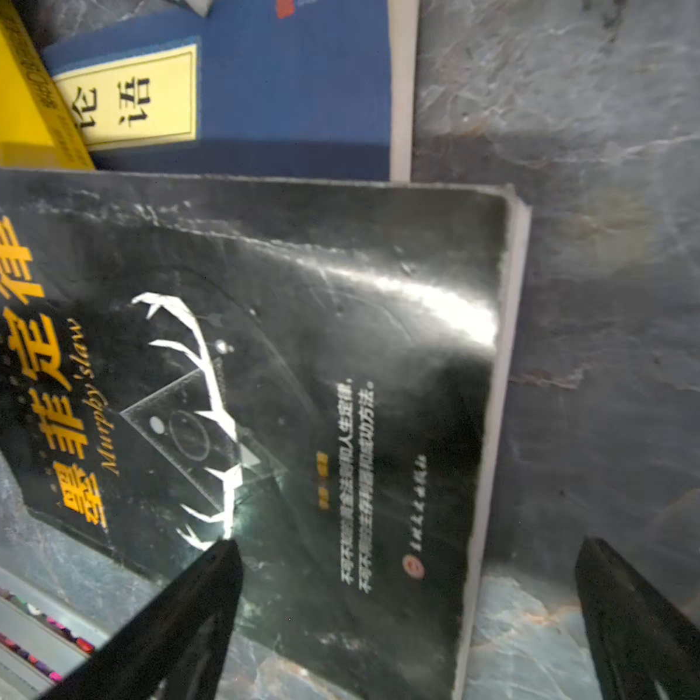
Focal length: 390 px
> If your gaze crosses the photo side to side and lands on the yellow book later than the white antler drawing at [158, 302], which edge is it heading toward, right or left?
left
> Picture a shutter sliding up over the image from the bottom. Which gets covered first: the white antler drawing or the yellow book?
the white antler drawing
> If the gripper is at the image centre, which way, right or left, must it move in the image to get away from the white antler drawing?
right
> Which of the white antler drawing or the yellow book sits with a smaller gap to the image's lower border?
the white antler drawing
